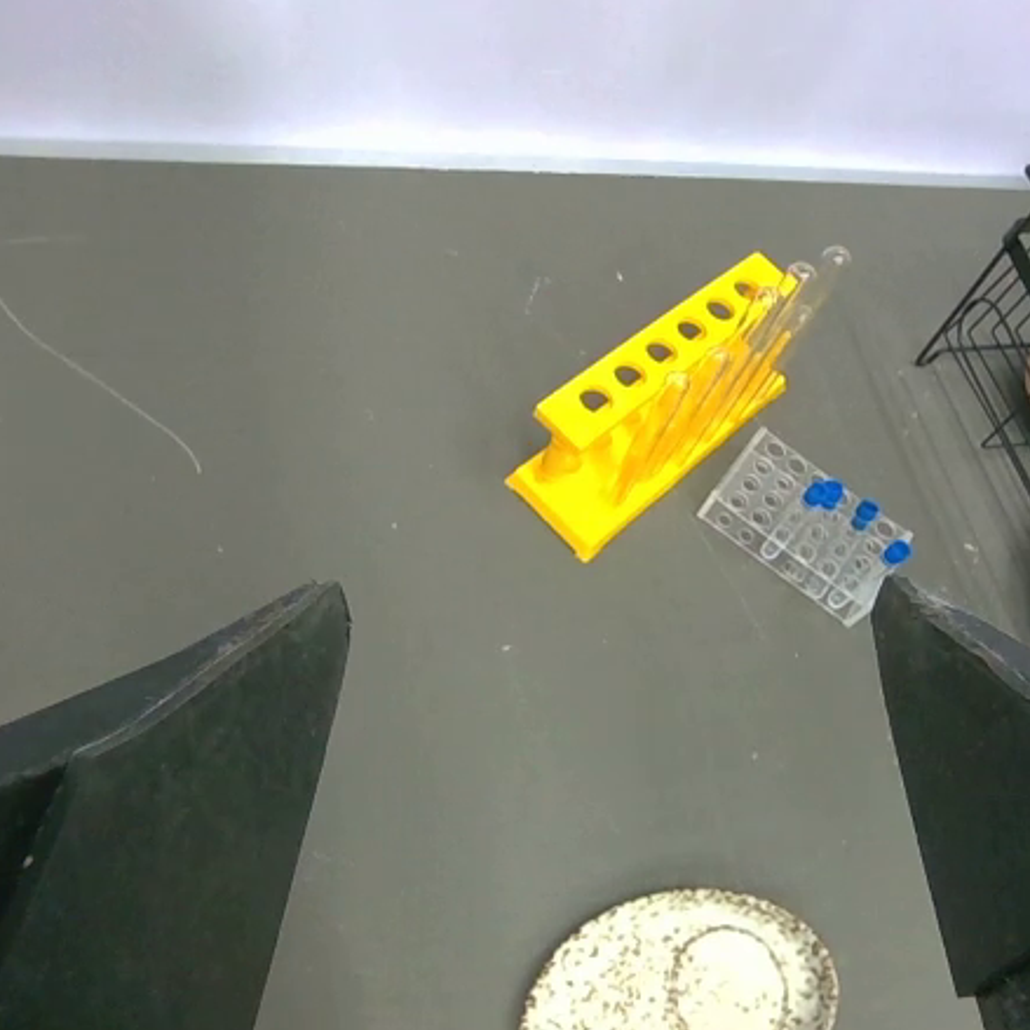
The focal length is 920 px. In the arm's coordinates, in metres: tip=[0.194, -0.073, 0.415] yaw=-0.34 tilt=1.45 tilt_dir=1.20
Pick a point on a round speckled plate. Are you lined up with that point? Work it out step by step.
Round speckled plate: at (674, 965)
Going straight down, the gripper lands at: (415, 925)
Error right in the image ≈ 0.141 m
Error up in the image ≈ -0.015 m
Image right, in the arm's axes = (cos(yaw), sin(yaw)) = (cos(-0.34), sin(-0.34)) = (0.943, -0.333)
Image up, in the arm's axes = (-sin(yaw), cos(yaw)) = (0.333, 0.943)
Move = error right × image right + error up × image up = 0.141 × (0.943, -0.333) + (-0.015) × (0.333, 0.943) = (0.128, -0.061) m
Goal = tip + move = (0.194, -0.073) + (0.128, -0.061) = (0.322, -0.134) m
Distance to move = √(0.128² + (-0.061)²) = 0.142 m
Lined up (within 0.02 m)? 0.142 ≥ 0.02, so no
